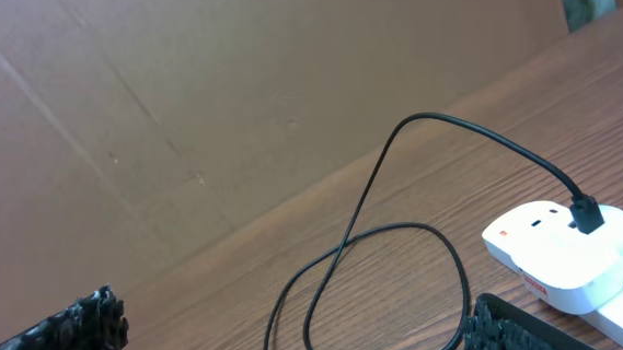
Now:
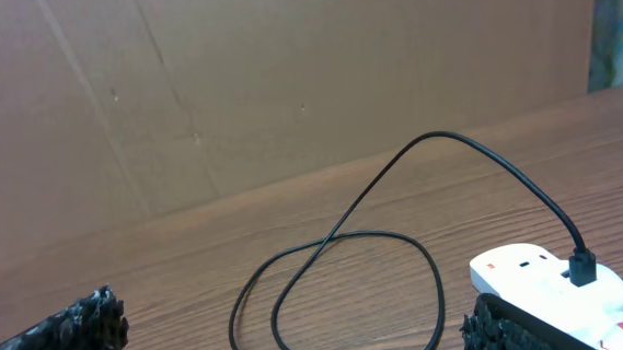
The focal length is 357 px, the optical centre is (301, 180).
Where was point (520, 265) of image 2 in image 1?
[532, 224]
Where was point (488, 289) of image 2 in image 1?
[506, 257]
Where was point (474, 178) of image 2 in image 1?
[474, 148]
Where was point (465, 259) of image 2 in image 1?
[480, 232]
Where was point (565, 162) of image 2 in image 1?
[560, 108]
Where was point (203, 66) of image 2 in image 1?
[187, 109]
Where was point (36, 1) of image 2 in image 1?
[23, 92]
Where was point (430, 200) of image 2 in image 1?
[435, 181]
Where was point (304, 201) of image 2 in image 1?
[315, 213]
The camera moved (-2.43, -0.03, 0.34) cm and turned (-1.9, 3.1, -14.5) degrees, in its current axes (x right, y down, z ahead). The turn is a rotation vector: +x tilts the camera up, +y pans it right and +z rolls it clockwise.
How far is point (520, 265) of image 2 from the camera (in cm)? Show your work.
Match in image 1: (532, 224)
Lens distortion: small
With the camera's turn undone = (532, 224) rotated by (1.9, -3.1, 14.5) degrees = (488, 263)
Disparity in x = 488 − 520 = -32 px
Pixels from centre = 488 − 301 = 187 px
Depth = (focal length × move right − pixels from centre × move ahead) / disparity = (357 × (-2.43) − 187 × 0.34) / (-32) = (-867.51 − 63.58) / (-32) = -931.09 / (-32) = 29.1 cm
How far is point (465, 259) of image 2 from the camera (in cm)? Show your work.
Match in image 1: (480, 232)
Lens distortion: small
With the camera's turn undone = (480, 232) rotated by (1.9, -3.1, 14.5) degrees = (439, 258)
Disparity in x = 439 − 465 = -26 px
Pixels from centre = 439 − 301 = 138 px
Depth = (focal length × move right − pixels from centre × move ahead) / disparity = (357 × (-2.43) − 138 × 0.34) / (-26) = (-867.51 − 46.92) / (-26) = -914.43 / (-26) = 35.2 cm
